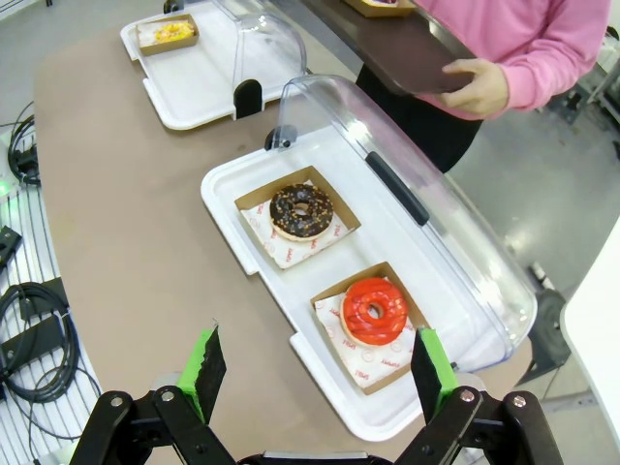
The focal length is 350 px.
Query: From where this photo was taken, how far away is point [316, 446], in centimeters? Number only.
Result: 39.1
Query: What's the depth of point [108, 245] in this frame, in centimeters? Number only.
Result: 46.4
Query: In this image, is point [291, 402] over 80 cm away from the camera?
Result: no
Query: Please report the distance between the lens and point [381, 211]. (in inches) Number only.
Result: 22.2
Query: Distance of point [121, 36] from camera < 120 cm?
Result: yes
